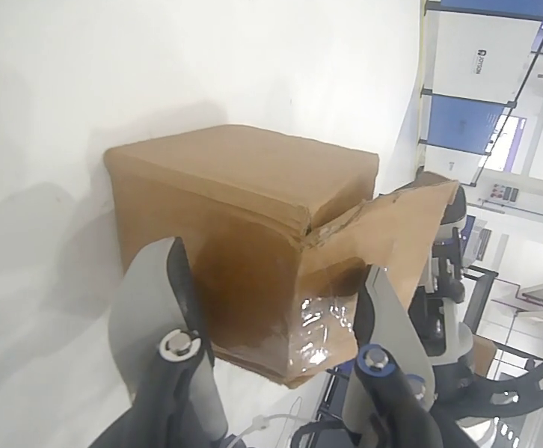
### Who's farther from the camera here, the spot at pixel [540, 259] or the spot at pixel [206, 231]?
The spot at pixel [540, 259].

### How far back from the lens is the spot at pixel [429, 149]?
~231.4 in.

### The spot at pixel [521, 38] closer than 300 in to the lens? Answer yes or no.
Yes.

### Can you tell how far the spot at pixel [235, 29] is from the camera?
~7.2 in.

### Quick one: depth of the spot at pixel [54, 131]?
~4.6 in.

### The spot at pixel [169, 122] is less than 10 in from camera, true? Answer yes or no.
Yes.

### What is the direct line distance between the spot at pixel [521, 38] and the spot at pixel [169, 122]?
~171.6 in.

